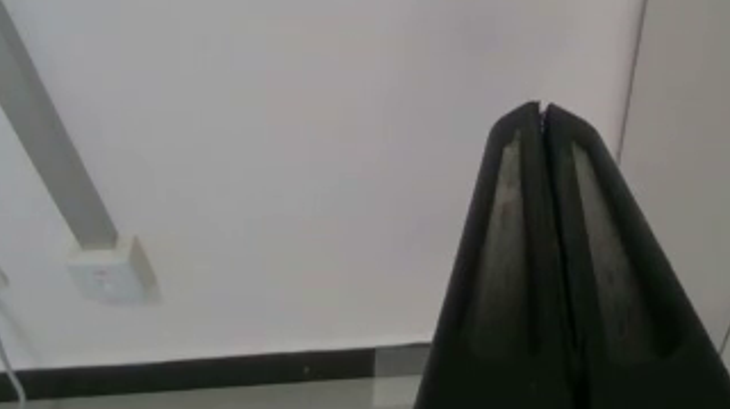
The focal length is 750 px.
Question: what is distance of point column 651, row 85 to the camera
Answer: about 59.5 cm

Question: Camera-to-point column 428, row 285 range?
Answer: about 88.3 cm

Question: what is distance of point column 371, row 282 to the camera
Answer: about 88.9 cm

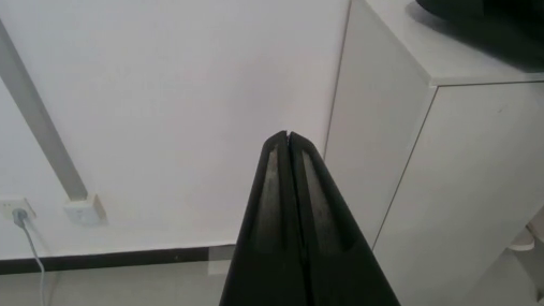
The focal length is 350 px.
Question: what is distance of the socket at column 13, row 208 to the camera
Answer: about 77.8 cm

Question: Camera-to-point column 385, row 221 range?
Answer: about 47.2 cm

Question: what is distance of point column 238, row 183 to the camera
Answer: about 79.5 cm

